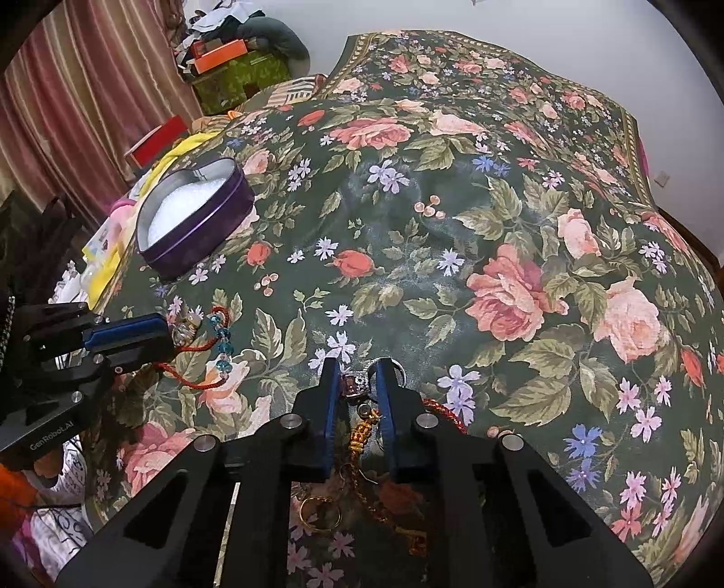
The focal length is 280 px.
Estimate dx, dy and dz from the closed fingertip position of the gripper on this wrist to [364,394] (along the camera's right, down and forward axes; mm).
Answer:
(4, 6, -9)

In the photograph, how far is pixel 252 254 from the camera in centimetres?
17.3

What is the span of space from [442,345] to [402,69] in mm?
589

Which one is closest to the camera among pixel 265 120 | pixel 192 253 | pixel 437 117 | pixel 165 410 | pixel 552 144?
pixel 165 410

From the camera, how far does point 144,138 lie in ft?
2.556

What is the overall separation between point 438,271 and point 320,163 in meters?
0.119

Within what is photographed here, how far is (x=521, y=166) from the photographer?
0.150 meters

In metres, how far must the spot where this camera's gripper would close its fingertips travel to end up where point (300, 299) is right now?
0.052

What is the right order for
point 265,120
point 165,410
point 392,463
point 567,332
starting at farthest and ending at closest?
point 265,120 → point 165,410 → point 567,332 → point 392,463

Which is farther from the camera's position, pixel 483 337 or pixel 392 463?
pixel 483 337

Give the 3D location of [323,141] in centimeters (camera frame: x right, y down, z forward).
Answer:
(-2.4, -12.6, 19.7)

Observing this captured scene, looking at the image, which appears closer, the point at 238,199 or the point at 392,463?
the point at 392,463

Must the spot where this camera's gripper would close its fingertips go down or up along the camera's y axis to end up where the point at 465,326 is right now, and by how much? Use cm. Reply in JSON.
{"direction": "up", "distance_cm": 2.3}

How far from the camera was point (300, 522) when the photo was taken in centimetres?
9.2

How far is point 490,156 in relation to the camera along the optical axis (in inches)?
6.30

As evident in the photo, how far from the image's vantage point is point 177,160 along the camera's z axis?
0.960 ft

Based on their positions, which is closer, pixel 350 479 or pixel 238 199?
pixel 350 479

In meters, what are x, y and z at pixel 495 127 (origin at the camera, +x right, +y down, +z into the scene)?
(0.145, -0.174, 0.217)

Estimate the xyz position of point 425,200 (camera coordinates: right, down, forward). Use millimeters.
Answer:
(44, -59, 158)

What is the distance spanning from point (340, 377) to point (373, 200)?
0.111m

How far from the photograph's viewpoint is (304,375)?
13.1 cm

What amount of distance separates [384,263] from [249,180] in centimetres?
15.0

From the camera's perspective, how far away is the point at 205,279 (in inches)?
6.74

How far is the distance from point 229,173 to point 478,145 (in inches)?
7.44

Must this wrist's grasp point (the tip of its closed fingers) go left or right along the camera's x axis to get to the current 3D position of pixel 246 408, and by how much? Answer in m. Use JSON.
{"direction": "left", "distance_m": 0.054}

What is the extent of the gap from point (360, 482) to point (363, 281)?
4.05 inches

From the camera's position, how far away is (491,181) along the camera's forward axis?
0.499 feet
